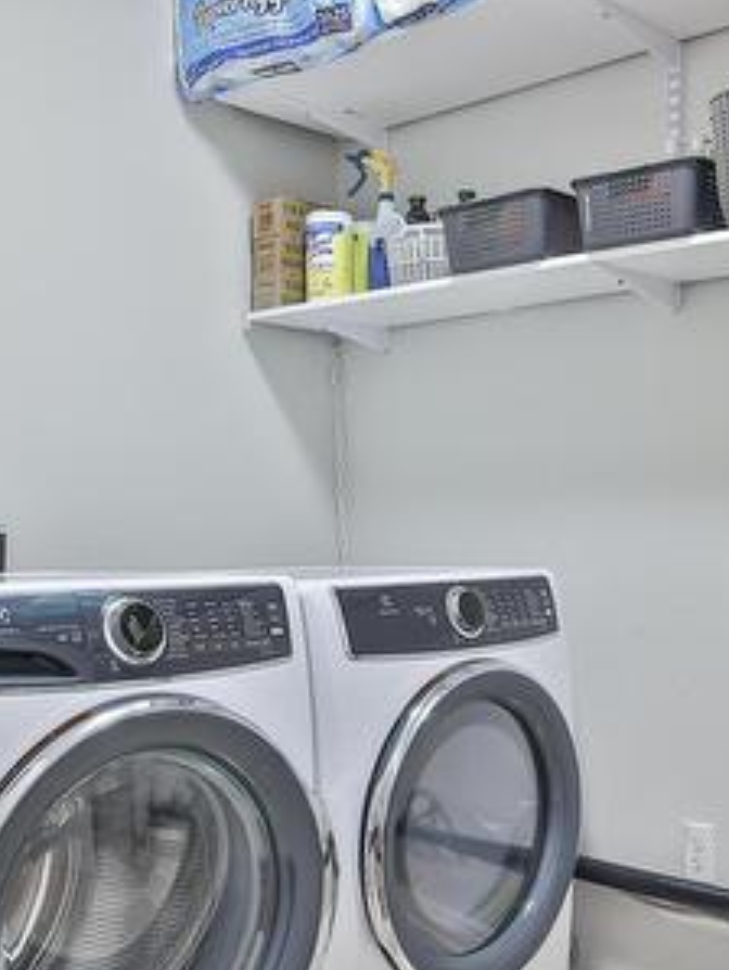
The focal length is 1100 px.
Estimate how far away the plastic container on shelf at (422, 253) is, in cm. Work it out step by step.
Edges: (418, 223), (418, 283)
Physical span ≈ 12.6 cm
Apparent span = 283 − 223 = 60 px
Distance from the camera = focal length × physical span ÷ apparent span = 1100 × 12.6 ÷ 60 = 231.0 cm
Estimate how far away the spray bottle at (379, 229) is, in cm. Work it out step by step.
Edges: (365, 147), (385, 288)
Physical span ≈ 31.0 cm
Apparent span = √((385 − 365)² + (288 − 147)²) = 142 px
Distance from the camera = focal length × physical span ÷ apparent span = 1100 × 31.0 ÷ 142 = 240.1 cm
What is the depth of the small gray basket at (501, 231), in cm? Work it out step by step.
Edges: (444, 242), (579, 215)
Physical span ≈ 26.6 cm
Apparent span = √((579 − 444)² + (242 − 215)²) = 138 px
Distance from the camera = focal length × physical span ÷ apparent span = 1100 × 26.6 ÷ 138 = 212.0 cm
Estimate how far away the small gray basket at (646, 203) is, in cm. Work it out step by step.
Edges: (579, 215), (718, 190)
Physical span ≈ 24.8 cm
Apparent span = √((718 − 579)² + (215 − 190)²) = 141 px
Distance from the camera = focal length × physical span ÷ apparent span = 1100 × 24.8 ÷ 141 = 193.5 cm
